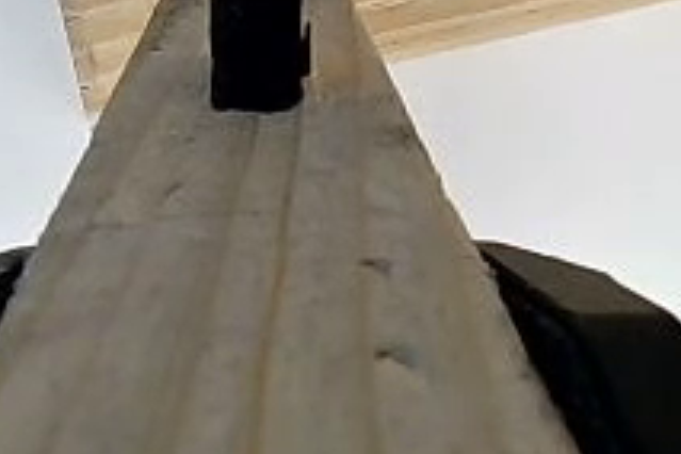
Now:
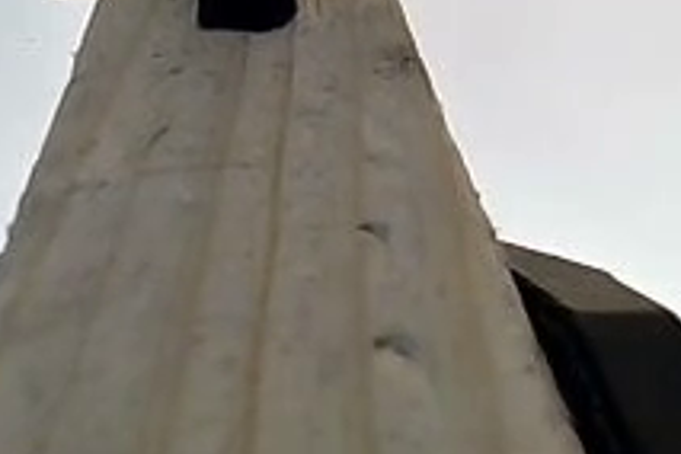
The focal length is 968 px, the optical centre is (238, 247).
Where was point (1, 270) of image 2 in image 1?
on the gripper
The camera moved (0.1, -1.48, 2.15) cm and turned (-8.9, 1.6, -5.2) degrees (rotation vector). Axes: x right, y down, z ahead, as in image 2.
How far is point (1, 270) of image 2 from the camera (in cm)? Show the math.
Same point in image 1: it moves with the camera, so can't triangulate
Estimated depth ~ 7.5 cm
